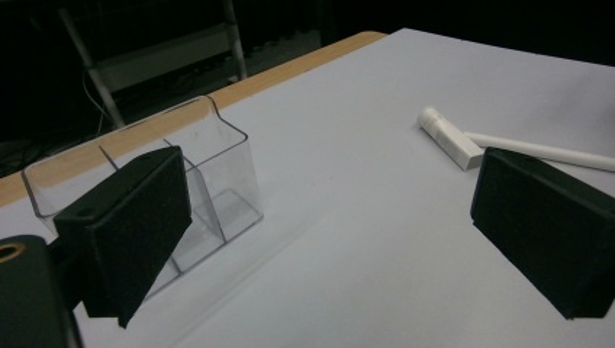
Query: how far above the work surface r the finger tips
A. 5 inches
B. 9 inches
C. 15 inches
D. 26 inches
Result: A
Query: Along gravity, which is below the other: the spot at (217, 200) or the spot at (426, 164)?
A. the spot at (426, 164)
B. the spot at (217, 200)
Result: A
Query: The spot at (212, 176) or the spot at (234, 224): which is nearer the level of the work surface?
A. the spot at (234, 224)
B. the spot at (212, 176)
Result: A
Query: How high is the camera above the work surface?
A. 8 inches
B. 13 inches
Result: A
